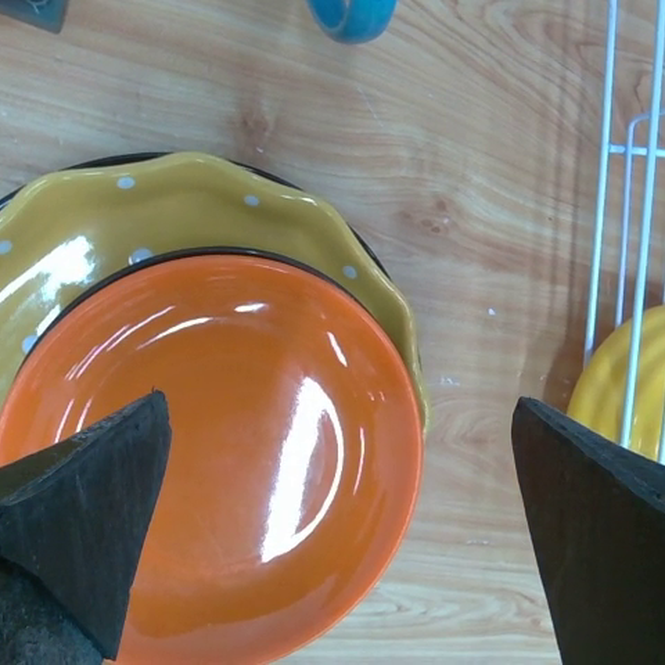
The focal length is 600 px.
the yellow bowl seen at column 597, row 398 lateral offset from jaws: Right: 0.117 m.
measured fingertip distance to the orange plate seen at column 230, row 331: 0.077 m.
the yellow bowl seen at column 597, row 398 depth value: 0.275 m.
